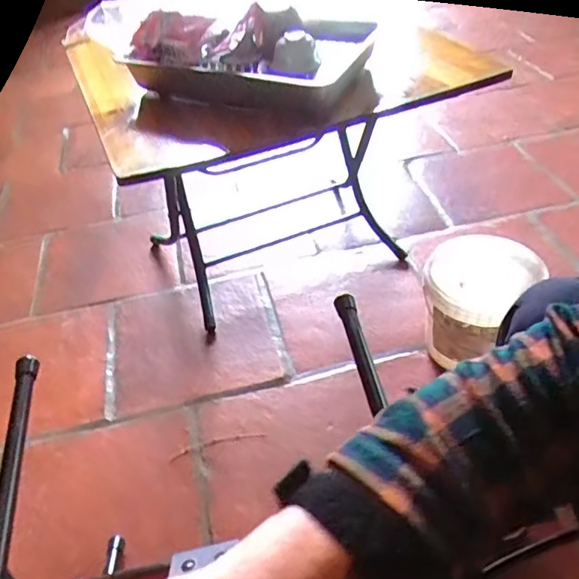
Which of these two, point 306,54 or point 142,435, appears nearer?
point 306,54

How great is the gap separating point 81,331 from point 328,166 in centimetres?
71.9

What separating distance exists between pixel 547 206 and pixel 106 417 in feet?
4.138

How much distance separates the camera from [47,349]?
1141 millimetres

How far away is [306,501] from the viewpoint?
23.3 centimetres

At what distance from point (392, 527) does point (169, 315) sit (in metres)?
1.021

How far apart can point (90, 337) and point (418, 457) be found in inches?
41.56

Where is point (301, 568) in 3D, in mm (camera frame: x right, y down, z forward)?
(4, 107, 208)

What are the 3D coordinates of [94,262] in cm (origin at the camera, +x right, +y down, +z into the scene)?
(-48.8, -6.7, 135.1)

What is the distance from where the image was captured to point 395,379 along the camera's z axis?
102.9cm

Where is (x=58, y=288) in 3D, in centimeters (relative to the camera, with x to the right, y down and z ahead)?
(-54.9, -0.3, 128.3)

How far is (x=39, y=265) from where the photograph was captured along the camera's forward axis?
1.353 metres

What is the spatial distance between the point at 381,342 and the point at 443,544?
96.9 centimetres

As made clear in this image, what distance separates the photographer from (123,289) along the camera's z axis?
1.288 m

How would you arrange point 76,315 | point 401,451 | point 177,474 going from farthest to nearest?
1. point 76,315
2. point 177,474
3. point 401,451

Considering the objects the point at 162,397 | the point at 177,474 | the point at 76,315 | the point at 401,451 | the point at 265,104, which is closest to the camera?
the point at 401,451

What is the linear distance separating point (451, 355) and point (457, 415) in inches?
30.71

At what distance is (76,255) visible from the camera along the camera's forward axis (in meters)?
1.362

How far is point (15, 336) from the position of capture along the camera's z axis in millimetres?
1200

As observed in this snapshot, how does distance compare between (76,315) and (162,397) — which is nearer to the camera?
(162,397)

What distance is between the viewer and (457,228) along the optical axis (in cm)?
140.5

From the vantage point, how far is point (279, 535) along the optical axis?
0.726ft

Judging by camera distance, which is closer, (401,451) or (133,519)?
(401,451)
